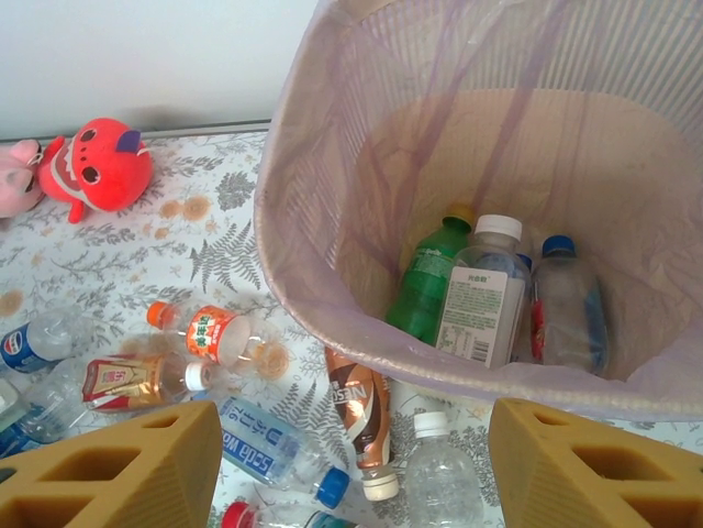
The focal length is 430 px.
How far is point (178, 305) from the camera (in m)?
0.536
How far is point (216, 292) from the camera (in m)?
0.539
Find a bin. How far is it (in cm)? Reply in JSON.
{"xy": [550, 114], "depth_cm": 33.6}
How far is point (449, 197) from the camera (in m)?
0.456
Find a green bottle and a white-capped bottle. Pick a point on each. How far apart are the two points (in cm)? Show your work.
Green bottle: at (415, 310), depth ≈ 41.9 cm
White-capped bottle: at (443, 488), depth ≈ 39.7 cm
Offset across the image ≈ 16.4 cm
Depth offset = 41.9 − 39.7 = 2.2 cm
Distance = √(offset across the image² + depth offset²) = √(16.4² + 2.2²) = 16.5 cm
